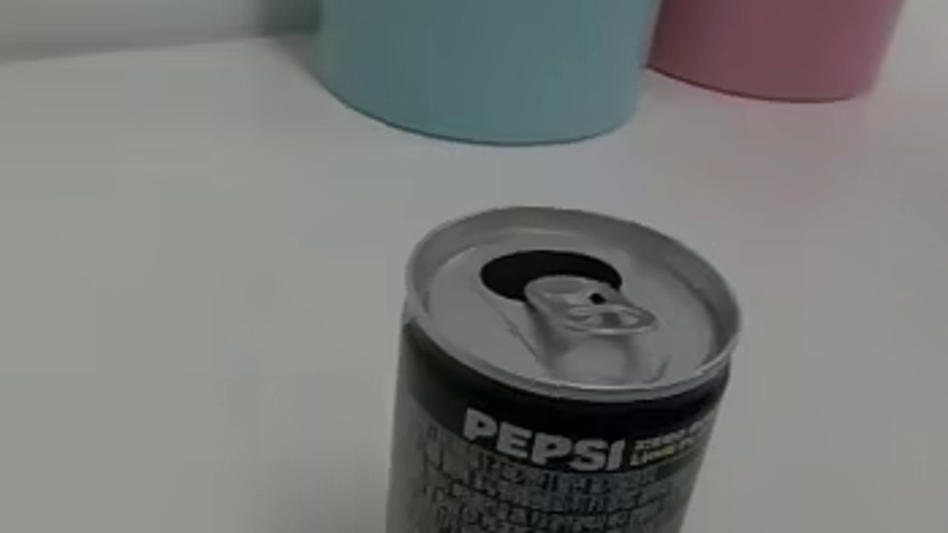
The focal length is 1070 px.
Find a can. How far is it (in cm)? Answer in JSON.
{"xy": [555, 422], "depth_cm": 15.0}
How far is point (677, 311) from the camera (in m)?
0.168
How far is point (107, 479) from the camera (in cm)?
26.6
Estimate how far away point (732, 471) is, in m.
0.292
